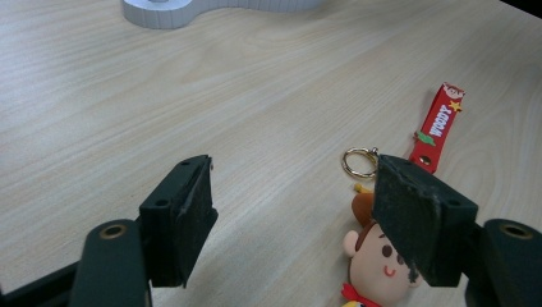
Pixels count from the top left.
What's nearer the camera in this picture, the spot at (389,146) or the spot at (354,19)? The spot at (389,146).
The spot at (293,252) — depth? Around 0.129 metres.
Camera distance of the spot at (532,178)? Around 0.189 metres.
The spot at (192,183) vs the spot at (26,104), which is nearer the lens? The spot at (192,183).
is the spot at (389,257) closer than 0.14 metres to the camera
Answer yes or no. Yes.
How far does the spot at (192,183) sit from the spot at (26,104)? Around 0.141 metres.
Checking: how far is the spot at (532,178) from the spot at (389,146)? Around 0.103 metres.
